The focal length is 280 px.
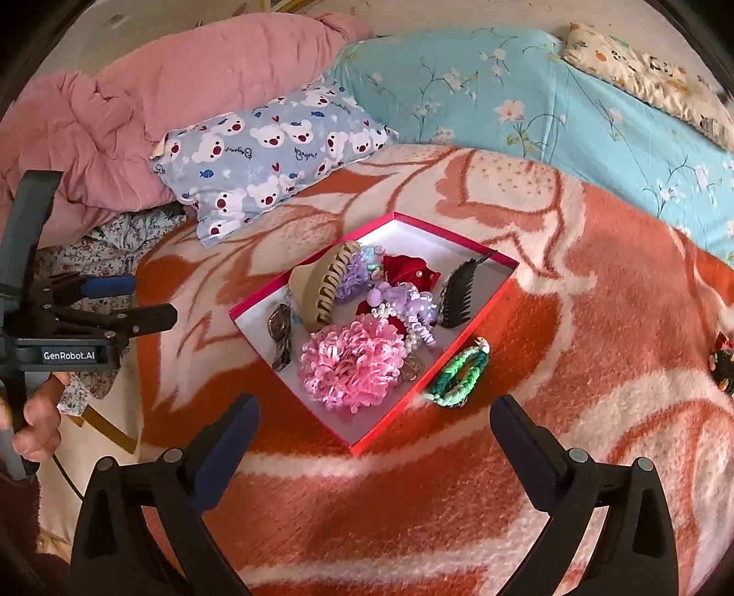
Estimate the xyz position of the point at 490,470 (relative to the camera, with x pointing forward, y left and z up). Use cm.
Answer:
(16.4, -8.2, -10.9)

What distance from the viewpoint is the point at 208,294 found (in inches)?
14.22

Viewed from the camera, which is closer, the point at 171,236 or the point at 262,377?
the point at 262,377

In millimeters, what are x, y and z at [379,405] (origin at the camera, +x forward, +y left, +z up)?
(227, -6, -75)

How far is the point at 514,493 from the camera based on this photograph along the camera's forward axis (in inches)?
5.68

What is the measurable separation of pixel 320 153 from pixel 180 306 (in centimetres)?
43.7

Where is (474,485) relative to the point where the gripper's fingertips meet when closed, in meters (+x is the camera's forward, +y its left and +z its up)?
(0.029, -0.068, -0.079)

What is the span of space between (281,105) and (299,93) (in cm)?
7.3

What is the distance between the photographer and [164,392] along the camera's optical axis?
0.889ft

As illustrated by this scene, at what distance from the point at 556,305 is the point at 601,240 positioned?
0.638ft

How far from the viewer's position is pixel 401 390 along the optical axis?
23.6 centimetres

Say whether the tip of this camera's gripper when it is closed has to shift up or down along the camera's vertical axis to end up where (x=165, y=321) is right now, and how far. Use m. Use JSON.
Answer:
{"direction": "up", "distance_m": 0.032}

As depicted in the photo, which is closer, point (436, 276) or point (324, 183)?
point (436, 276)

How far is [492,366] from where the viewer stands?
0.844 feet

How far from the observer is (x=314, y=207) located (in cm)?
52.7

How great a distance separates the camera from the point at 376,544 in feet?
0.456

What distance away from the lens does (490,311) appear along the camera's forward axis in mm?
309

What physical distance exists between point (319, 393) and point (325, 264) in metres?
0.150

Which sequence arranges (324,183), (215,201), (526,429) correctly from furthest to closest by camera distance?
(324,183) → (215,201) → (526,429)

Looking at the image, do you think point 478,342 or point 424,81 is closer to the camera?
point 478,342

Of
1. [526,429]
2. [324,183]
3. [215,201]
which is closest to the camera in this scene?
[526,429]

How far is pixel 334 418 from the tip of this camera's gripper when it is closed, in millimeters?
107

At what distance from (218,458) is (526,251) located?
43.5 cm

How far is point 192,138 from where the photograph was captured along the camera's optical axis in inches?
16.18

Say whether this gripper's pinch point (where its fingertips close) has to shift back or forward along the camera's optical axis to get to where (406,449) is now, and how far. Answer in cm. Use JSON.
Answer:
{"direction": "forward", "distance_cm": 7.9}

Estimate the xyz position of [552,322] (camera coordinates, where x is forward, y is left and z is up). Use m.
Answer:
(0.281, -0.209, -0.008)

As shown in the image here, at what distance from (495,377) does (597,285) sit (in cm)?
22.7
